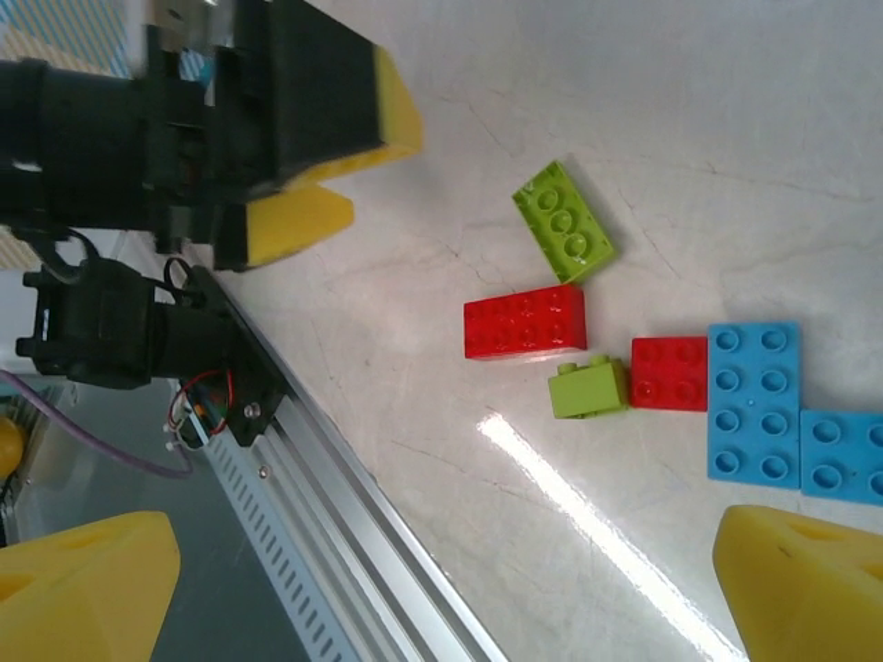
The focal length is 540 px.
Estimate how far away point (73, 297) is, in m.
0.361
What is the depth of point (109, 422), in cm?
62.8
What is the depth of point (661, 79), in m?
0.271
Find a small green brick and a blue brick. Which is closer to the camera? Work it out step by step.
Small green brick: pixel (574, 244), depth: about 28.0 cm
Blue brick: pixel (752, 357), depth: about 21.2 cm
Comparison: 21.2 < 28.0
Closer: blue brick
